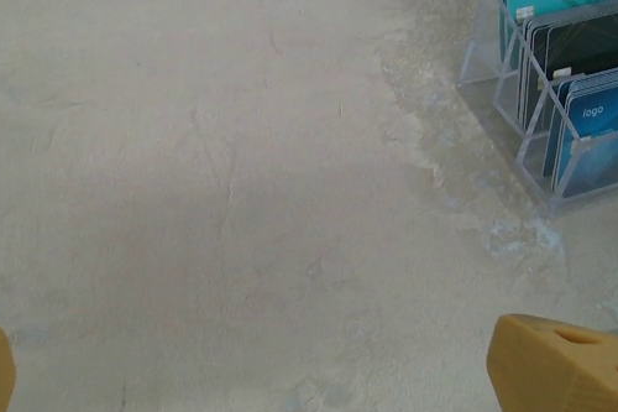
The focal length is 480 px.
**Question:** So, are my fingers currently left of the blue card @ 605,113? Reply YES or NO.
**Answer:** YES

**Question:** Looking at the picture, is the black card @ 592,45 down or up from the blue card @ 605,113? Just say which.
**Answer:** Up

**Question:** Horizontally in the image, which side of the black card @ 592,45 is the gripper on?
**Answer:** Left

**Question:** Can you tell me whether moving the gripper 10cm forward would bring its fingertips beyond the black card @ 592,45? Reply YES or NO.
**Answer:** NO

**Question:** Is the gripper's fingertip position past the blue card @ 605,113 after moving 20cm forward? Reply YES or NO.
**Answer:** YES

